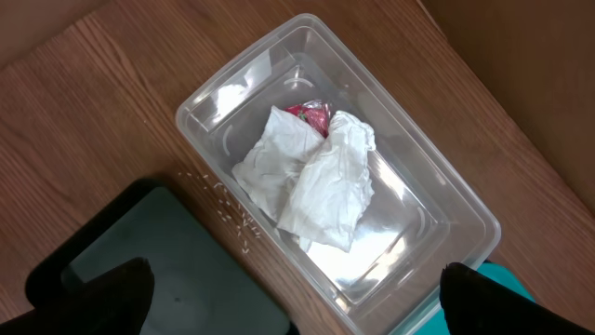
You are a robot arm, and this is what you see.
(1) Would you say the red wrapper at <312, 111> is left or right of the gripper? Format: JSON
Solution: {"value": "right"}
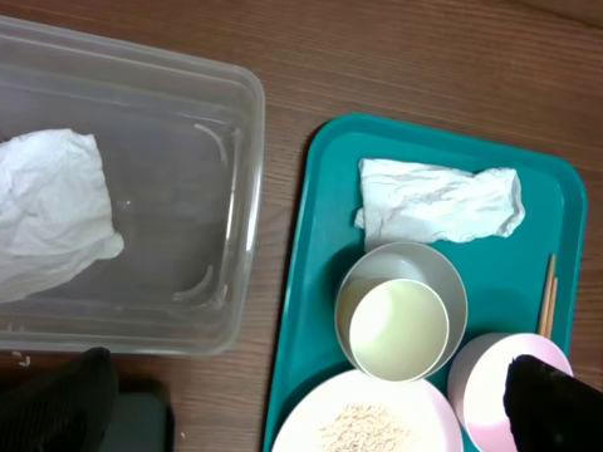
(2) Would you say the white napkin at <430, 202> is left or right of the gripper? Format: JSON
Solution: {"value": "right"}
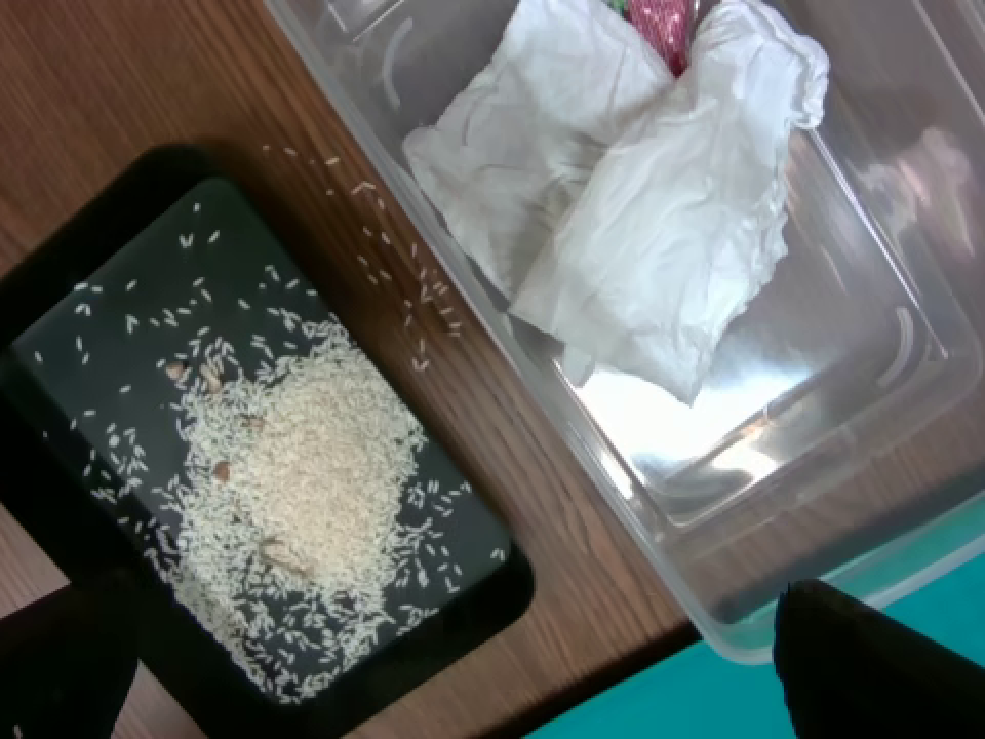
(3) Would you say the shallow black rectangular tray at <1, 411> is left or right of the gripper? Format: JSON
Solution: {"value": "left"}
